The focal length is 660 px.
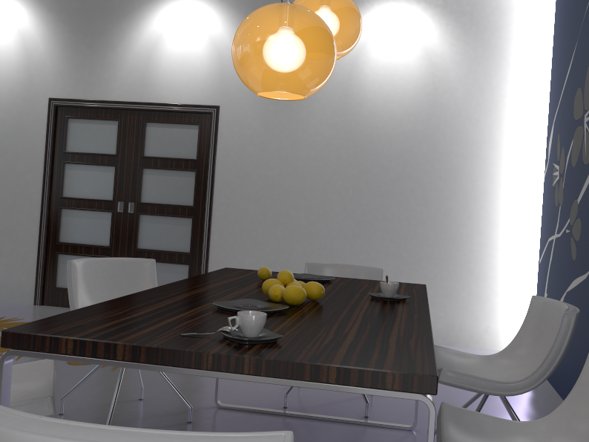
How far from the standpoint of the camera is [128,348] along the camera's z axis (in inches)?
66.5

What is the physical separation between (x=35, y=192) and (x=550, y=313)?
5268 mm

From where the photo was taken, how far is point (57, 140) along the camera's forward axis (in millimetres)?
6609

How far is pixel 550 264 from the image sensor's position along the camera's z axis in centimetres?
498

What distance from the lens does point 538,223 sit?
575cm

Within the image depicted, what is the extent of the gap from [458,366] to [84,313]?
177 centimetres

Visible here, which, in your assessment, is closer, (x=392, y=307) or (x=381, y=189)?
(x=392, y=307)

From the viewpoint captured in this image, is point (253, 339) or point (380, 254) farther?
point (380, 254)

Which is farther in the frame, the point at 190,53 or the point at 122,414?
the point at 190,53

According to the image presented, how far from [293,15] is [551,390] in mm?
3572

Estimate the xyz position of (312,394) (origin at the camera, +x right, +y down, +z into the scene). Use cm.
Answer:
(11, 107, 411)

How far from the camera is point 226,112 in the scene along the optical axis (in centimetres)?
627

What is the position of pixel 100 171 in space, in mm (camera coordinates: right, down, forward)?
(-1910, -485, 6546)

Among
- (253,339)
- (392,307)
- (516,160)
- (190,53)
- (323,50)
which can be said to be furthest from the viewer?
(190,53)

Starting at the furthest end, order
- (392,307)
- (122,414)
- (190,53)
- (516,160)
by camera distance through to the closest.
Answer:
(190,53)
(516,160)
(122,414)
(392,307)

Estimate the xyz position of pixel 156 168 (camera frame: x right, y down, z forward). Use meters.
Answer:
(-1.34, -0.51, 6.42)

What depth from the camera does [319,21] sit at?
2123 mm

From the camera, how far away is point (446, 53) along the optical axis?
19.3 feet

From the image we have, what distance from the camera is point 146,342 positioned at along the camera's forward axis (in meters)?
1.72

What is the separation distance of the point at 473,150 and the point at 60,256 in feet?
13.5

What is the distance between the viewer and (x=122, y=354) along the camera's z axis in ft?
5.55

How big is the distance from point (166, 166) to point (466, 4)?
3.19m

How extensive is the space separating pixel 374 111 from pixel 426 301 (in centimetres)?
345
